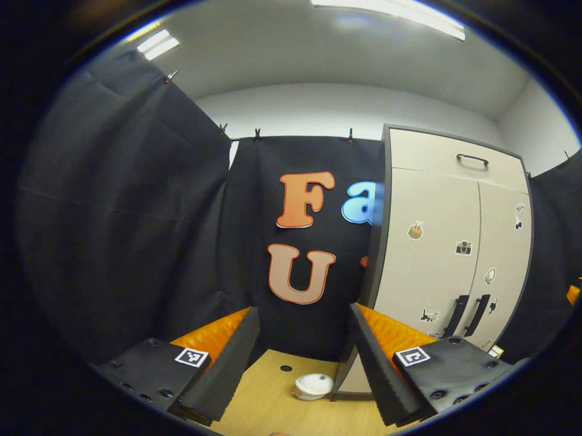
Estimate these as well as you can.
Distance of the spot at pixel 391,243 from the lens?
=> 423 millimeters
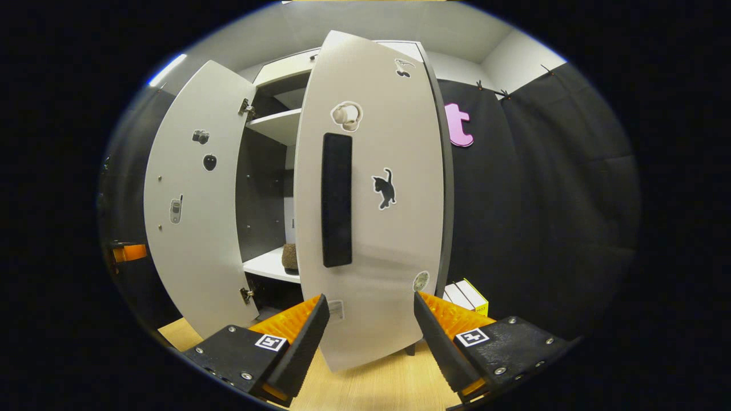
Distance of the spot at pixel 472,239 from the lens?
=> 802 millimeters
